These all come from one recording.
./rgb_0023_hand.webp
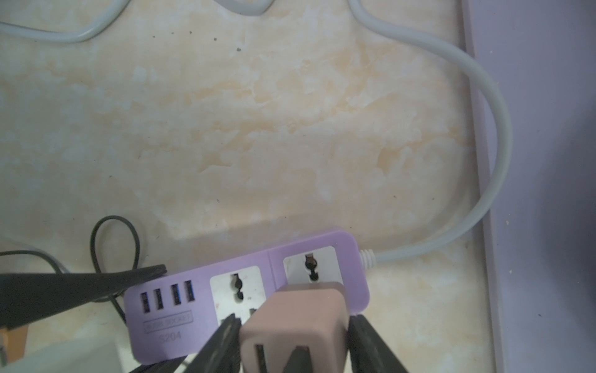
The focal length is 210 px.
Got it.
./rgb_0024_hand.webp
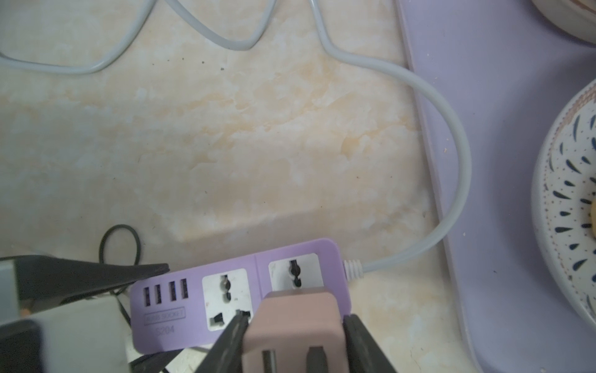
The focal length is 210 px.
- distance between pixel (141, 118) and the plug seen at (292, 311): 22.5 cm
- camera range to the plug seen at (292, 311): 9.0 cm
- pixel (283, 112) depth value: 19.2 cm
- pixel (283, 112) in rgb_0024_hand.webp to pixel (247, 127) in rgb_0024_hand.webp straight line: 3.6 cm
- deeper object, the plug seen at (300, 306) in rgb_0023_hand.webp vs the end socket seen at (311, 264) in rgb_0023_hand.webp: the end socket
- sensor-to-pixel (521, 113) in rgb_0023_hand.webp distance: 14.8 cm
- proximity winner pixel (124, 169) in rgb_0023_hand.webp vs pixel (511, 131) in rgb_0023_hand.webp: pixel (511, 131) in rgb_0023_hand.webp
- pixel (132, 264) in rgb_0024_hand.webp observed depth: 18.7 cm
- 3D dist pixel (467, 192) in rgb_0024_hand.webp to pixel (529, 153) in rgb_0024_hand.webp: 5.4 cm
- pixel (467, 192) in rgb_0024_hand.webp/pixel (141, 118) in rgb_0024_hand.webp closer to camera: pixel (467, 192) in rgb_0024_hand.webp
